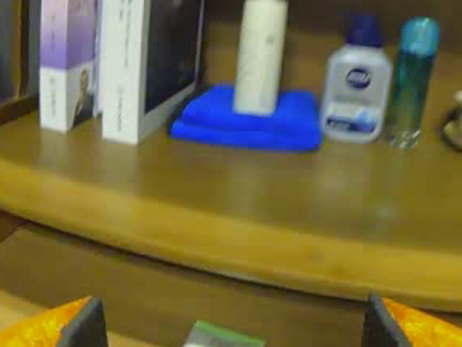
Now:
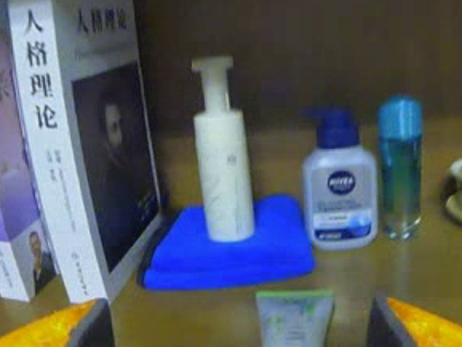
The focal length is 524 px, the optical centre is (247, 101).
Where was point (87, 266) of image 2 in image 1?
[127, 102]
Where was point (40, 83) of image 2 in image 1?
out of view
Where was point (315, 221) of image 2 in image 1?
[329, 109]
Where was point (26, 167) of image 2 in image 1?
[94, 10]
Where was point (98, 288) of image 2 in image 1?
[131, 126]
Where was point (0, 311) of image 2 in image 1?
[38, 138]
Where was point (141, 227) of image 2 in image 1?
[176, 89]
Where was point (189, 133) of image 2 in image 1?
[236, 16]
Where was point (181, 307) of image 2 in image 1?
[200, 153]
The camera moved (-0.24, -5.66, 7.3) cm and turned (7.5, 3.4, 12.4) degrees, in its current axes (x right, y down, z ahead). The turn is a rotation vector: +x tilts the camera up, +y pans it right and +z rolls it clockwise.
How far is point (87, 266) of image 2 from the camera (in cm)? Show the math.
In image 1: (127, 102)
Lens distortion: too large to triangulate
Depth: about 35.1 cm
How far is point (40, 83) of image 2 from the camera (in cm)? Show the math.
In image 1: out of view, so can't triangulate
Depth: about 33.4 cm
